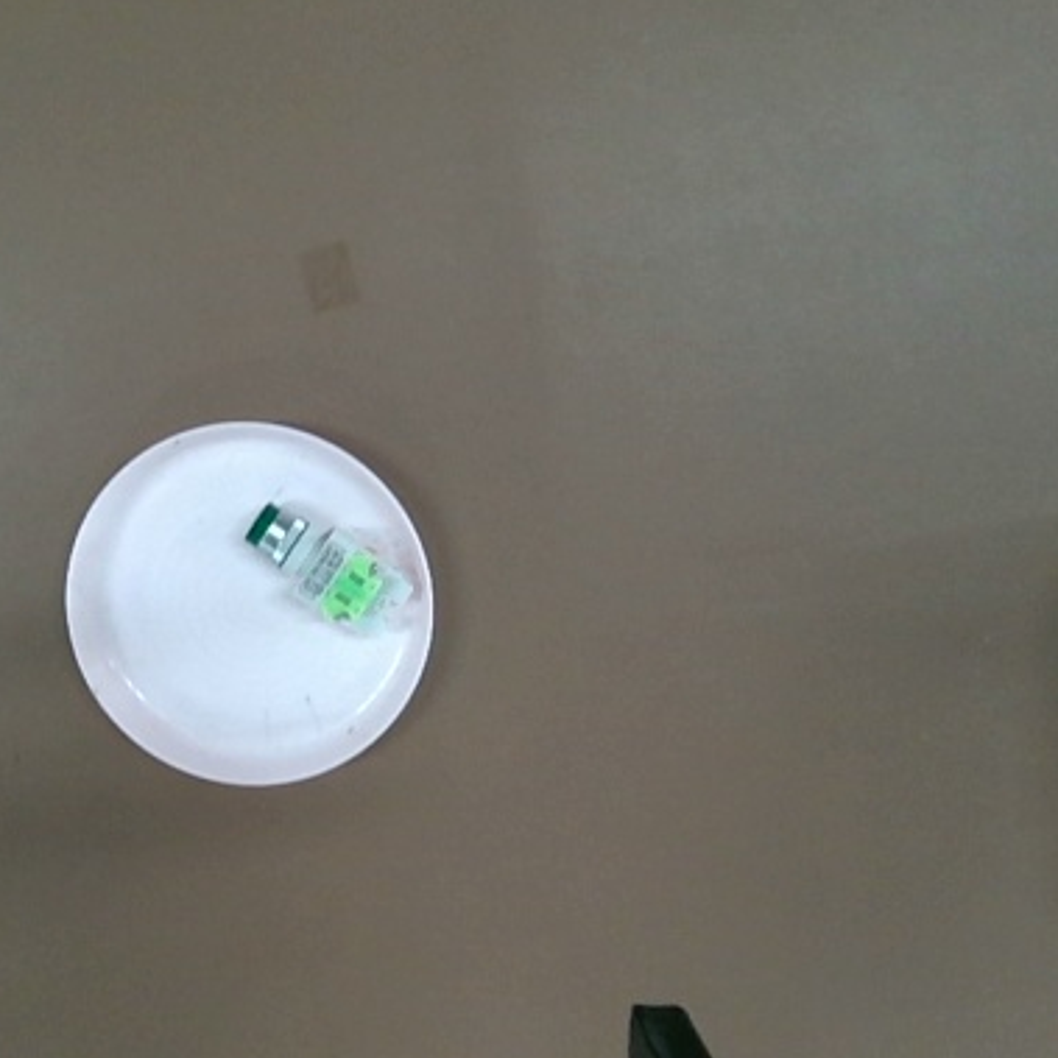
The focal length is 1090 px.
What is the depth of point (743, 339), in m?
0.525
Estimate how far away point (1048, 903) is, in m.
0.574
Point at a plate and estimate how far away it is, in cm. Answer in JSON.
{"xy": [224, 679], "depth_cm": 56.8}
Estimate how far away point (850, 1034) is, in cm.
59.4
